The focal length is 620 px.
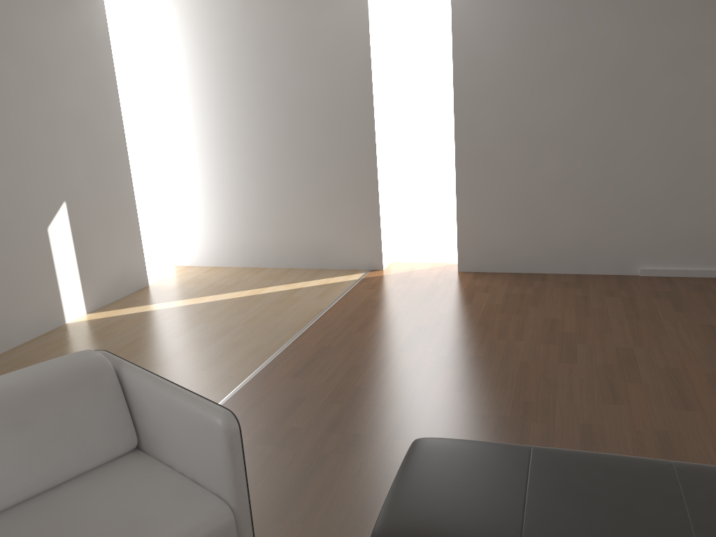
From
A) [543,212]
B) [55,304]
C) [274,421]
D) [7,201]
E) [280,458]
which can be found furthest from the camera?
[543,212]

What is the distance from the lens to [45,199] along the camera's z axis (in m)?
4.67

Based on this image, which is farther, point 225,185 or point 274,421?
point 225,185

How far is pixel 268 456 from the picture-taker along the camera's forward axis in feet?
9.22

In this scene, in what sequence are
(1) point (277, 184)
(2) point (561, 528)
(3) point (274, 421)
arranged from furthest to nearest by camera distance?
(1) point (277, 184)
(3) point (274, 421)
(2) point (561, 528)

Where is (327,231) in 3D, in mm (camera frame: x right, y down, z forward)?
(-289, -349, 5897)

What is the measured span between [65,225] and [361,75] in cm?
274

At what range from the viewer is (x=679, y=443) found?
2.69 m

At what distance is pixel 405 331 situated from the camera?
4.22 m

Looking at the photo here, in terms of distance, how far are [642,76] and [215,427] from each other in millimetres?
4352

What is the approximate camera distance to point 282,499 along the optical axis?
2.49m

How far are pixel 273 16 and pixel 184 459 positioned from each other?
452 centimetres

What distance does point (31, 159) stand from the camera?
4.54 m

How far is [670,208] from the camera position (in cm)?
491

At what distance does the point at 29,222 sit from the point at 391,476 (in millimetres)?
3417

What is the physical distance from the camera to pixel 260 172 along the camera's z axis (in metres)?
5.95

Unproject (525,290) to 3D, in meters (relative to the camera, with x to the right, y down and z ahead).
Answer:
(1.33, 0.17, 4.93)

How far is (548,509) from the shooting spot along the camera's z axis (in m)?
1.78

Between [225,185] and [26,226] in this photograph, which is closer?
[26,226]

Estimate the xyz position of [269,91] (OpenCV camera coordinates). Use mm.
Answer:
(-814, -1626, 5709)

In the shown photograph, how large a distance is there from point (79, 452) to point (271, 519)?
2.48 ft

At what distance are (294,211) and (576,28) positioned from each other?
289cm

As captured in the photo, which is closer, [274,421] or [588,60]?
[274,421]
